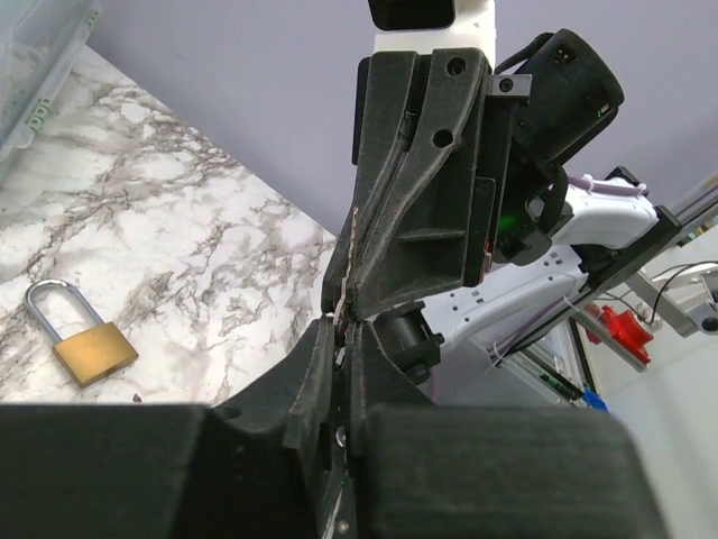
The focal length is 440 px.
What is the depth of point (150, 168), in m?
0.63
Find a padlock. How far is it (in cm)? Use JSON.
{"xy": [95, 353], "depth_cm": 40.2}
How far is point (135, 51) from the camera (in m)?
0.74
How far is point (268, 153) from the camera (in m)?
0.78
